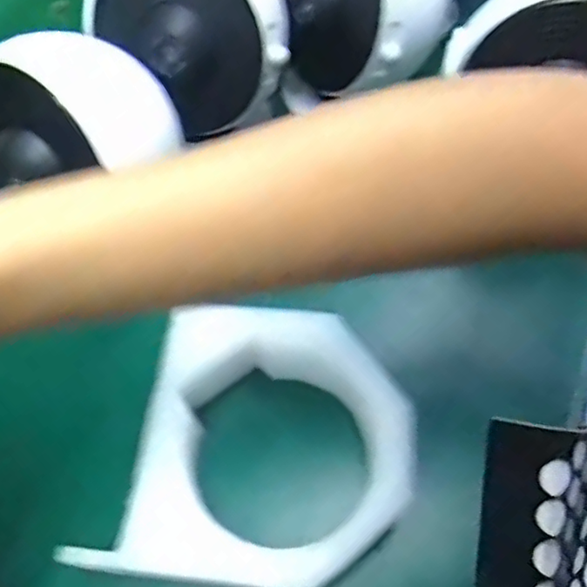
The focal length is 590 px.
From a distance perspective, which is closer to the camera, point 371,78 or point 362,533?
point 362,533

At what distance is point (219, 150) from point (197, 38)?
187 mm

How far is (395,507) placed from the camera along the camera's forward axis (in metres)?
0.245

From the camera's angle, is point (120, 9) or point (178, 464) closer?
point (178, 464)

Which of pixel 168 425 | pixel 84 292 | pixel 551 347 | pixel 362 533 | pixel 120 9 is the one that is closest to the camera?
pixel 84 292

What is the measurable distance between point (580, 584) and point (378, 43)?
0.893 feet

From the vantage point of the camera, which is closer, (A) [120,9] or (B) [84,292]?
(B) [84,292]

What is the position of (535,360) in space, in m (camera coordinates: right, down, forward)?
(0.145, 0.040, 0.355)

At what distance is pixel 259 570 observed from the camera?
0.235 metres

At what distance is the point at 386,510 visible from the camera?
9.63 inches

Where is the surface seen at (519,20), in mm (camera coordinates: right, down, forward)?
(106, -128, 279)

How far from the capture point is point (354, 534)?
240mm

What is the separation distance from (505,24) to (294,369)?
19.4 cm

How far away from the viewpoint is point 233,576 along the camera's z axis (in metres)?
0.234

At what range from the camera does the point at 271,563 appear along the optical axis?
23.7 cm

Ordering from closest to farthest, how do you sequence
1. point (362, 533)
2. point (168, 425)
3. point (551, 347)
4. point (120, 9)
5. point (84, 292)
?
point (84, 292)
point (362, 533)
point (168, 425)
point (120, 9)
point (551, 347)

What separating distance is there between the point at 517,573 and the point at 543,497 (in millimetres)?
21

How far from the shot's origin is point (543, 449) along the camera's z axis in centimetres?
15.7

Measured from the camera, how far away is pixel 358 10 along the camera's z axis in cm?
33.0

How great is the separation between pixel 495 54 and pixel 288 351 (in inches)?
7.05

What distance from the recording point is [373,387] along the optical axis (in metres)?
0.272

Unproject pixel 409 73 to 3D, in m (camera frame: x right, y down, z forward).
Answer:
(0.068, -0.128, 0.348)
